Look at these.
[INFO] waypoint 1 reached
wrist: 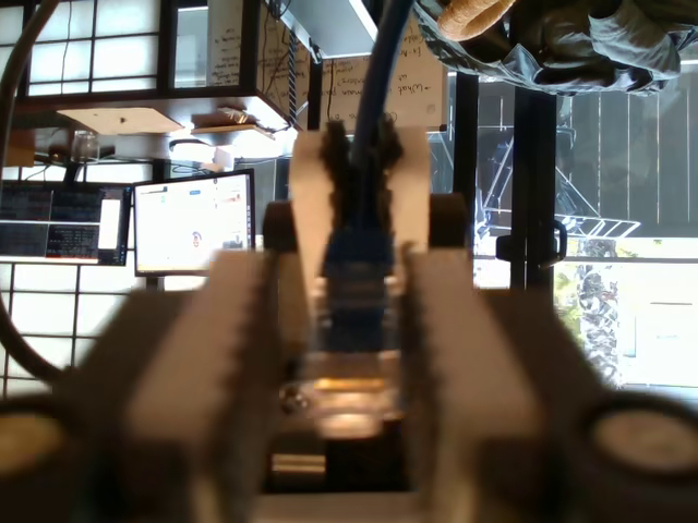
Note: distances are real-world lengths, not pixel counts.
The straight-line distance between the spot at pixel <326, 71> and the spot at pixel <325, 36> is 54 cm.
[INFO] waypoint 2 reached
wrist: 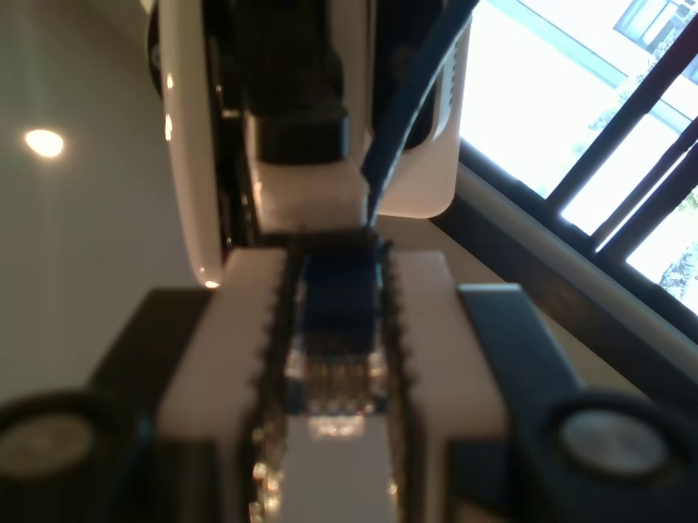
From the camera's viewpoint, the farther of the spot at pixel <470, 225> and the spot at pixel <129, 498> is the spot at pixel <470, 225>.
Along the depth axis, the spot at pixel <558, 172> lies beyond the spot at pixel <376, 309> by 240 cm.
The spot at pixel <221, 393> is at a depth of 8 cm.
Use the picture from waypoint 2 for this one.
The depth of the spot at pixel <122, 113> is 190 cm.
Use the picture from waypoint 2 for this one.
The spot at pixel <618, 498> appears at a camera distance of 7 cm.
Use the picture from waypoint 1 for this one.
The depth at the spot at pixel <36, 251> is 233 cm.
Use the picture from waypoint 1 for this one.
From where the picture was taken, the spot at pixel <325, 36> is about 188 cm away.
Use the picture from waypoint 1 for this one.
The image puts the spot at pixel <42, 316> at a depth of 257 cm.
